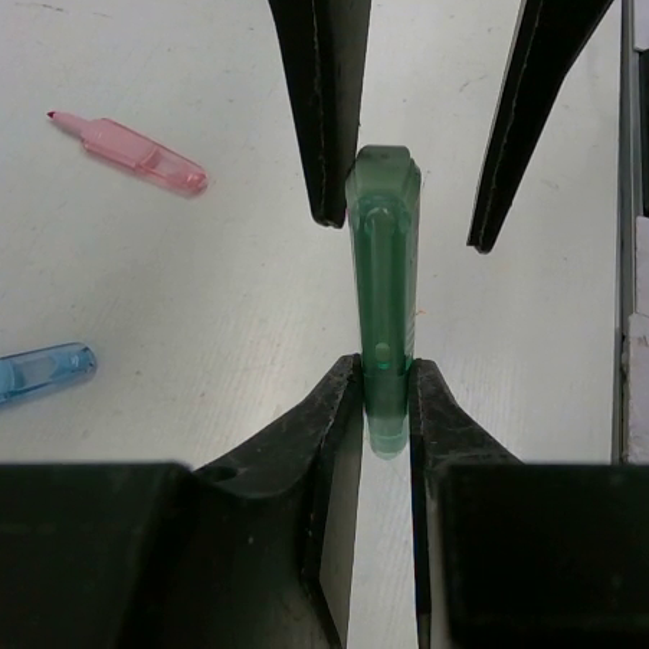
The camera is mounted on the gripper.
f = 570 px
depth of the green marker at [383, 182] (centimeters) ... 10.5
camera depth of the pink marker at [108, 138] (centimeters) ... 37.8
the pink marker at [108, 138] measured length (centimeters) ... 11.8
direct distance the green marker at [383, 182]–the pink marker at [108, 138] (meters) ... 0.350
